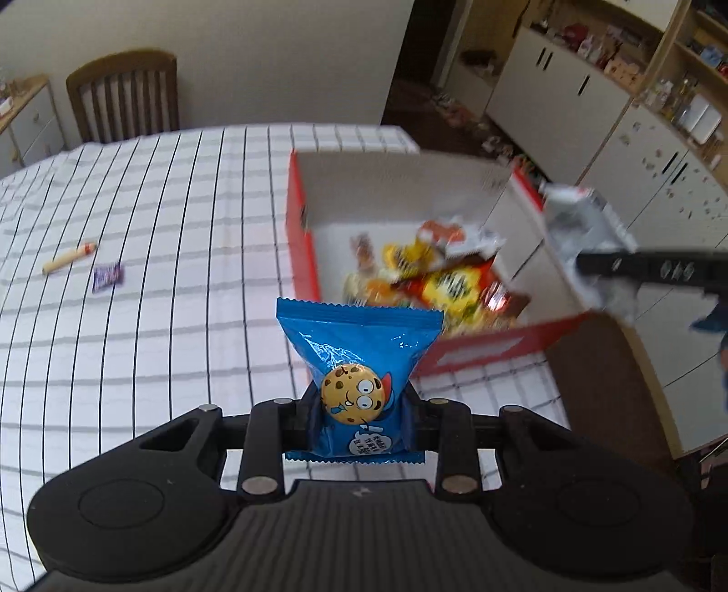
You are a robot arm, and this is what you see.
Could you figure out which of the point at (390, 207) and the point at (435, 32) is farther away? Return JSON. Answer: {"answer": "point at (435, 32)"}
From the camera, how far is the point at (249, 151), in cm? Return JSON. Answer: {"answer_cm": 47.2}
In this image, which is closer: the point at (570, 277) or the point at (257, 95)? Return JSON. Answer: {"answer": "point at (570, 277)"}
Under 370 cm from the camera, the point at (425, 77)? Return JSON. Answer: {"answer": true}
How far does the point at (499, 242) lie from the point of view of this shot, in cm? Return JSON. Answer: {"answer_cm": 36.9}
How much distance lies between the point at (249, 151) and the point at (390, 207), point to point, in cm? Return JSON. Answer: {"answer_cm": 24.7}
